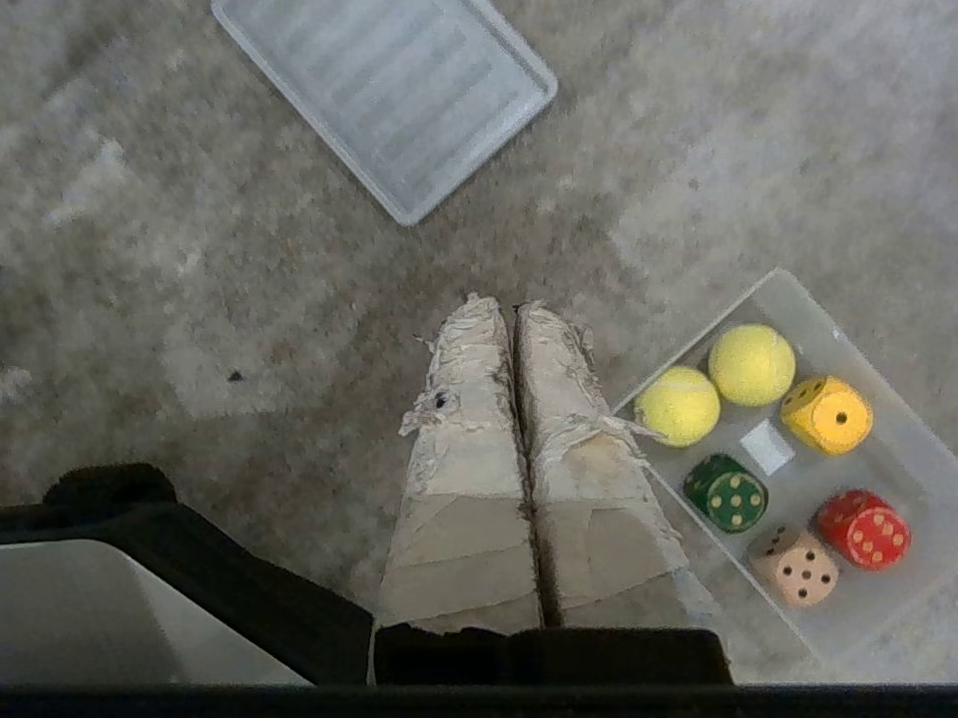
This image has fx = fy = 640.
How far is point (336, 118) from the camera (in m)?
0.57
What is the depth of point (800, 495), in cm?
55.3
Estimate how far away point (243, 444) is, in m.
0.59
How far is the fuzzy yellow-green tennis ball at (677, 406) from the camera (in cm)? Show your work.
Actual size: about 5.7 cm
Edges: (655, 381), (704, 435)
Apparent size = sqrt((704 - 655)^2 + (435 - 381)^2) = 73 px
Distance = focal length * actual size / apparent size = 640 * 5.7 / 73 = 50.0 cm
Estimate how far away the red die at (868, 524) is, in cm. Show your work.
Actual size: about 5.2 cm
Edges: (841, 552), (888, 505)
Apparent size = sqrt((888 - 841)^2 + (552 - 505)^2) = 66 px
Distance = focal length * actual size / apparent size = 640 * 5.2 / 66 = 50.4 cm
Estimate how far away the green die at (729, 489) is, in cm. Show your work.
Actual size: about 4.8 cm
Edges: (706, 515), (747, 470)
Apparent size = sqrt((747 - 706)^2 + (515 - 470)^2) = 61 px
Distance = focal length * actual size / apparent size = 640 * 4.8 / 61 = 50.4 cm
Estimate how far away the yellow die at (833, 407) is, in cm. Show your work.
Actual size: about 5.6 cm
Edges: (801, 440), (853, 388)
Apparent size = sqrt((853 - 801)^2 + (440 - 388)^2) = 74 px
Distance = focal length * actual size / apparent size = 640 * 5.6 / 74 = 48.4 cm
